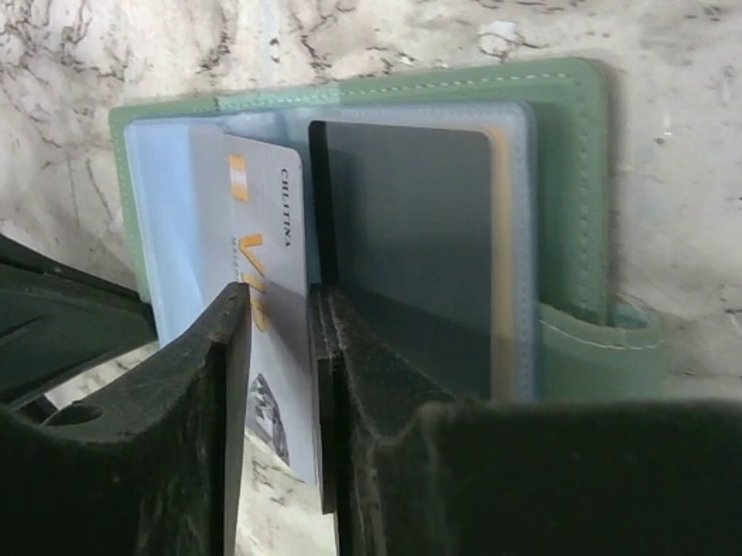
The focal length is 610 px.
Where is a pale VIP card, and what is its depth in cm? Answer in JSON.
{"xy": [263, 163], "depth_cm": 14.4}
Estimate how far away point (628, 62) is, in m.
0.099
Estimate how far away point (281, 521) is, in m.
0.203
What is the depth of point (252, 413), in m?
0.174
